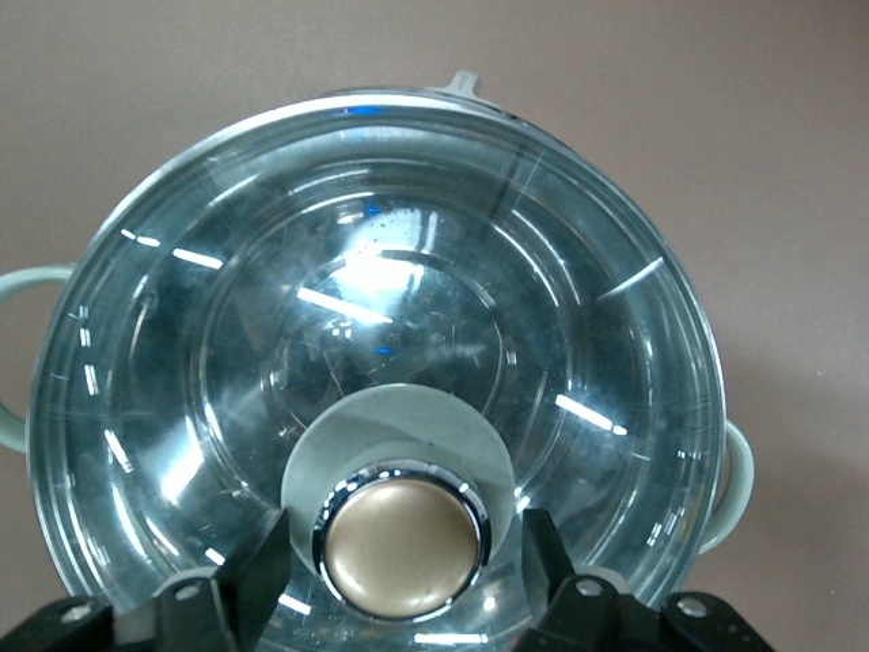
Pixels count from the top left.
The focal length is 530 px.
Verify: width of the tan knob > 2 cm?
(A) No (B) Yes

B

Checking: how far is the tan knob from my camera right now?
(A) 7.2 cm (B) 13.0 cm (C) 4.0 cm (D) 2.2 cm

B

